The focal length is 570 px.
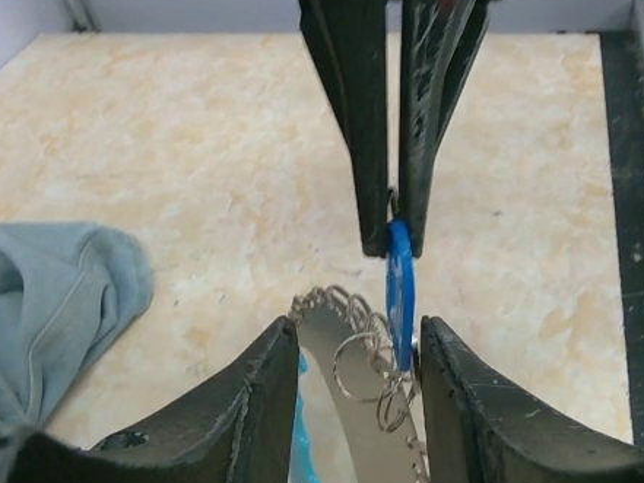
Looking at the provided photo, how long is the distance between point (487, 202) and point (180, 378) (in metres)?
0.261

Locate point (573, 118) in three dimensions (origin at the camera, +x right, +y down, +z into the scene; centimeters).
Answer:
(22.4, -11.0, 49.8)

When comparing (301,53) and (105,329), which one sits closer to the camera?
(105,329)

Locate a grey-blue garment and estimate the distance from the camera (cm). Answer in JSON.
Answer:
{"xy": [0, 304], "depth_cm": 40.4}

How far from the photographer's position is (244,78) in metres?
0.634

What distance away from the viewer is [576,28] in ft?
2.188

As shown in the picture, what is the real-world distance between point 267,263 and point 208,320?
0.062 metres

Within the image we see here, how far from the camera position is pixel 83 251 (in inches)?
16.96

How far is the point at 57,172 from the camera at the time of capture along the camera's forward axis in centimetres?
56.0

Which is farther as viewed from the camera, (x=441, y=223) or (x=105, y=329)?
(x=441, y=223)

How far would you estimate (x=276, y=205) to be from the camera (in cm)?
47.9

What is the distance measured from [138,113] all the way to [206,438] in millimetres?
590

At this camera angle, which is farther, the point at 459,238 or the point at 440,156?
the point at 440,156

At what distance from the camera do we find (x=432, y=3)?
10.9cm

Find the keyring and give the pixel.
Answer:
(402, 302)

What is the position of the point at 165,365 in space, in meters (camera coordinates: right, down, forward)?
(-0.104, 0.083, 0.384)

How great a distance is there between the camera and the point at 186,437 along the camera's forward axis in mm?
77

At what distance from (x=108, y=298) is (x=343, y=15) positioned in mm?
332

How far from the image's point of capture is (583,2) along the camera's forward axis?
0.645 meters
